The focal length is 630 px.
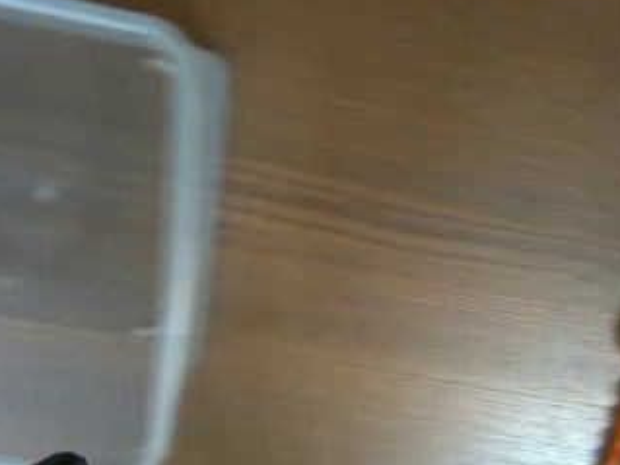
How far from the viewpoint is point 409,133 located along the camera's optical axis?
1.029 feet

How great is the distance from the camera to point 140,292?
0.35 meters

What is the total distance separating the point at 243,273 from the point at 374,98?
11.5 cm

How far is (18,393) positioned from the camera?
380mm

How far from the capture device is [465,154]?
0.31 meters

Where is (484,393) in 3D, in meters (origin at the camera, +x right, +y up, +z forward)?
(0.100, -0.092, 0.346)

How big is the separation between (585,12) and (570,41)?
0.048 feet

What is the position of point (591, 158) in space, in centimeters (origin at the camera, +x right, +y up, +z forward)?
(14.3, 3.8, 30.5)

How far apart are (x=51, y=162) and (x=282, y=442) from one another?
19.7cm

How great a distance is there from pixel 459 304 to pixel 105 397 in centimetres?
20.8

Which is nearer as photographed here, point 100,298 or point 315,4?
point 315,4

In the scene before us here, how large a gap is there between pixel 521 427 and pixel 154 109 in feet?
0.86

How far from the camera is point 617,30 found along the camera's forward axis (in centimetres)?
28.9

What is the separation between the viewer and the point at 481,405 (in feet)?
1.14

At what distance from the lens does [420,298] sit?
1.101 feet

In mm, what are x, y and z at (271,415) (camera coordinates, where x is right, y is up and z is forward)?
(-21, -105, 365)

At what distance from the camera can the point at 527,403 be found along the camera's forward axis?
0.34 meters

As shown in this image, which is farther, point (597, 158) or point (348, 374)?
point (348, 374)

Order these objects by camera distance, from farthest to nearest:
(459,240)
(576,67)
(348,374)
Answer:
(348,374) > (459,240) > (576,67)

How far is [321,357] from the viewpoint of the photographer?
0.35 metres

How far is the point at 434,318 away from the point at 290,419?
0.10 meters

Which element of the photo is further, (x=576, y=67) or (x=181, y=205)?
(x=181, y=205)

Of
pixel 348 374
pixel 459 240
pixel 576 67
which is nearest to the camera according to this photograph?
pixel 576 67
